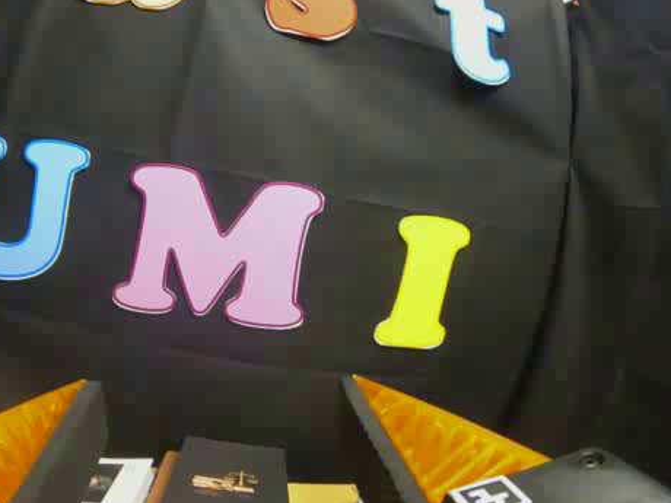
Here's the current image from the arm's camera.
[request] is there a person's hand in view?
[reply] No, none visible
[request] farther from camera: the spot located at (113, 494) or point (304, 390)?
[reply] Point (304, 390).
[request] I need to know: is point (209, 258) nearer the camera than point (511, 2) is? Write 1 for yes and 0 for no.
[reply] 1
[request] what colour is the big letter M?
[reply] The M is pink with a darker outline.
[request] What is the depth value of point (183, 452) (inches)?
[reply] 25.1 inches.
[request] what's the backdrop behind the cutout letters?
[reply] Black, slightly creased sheet
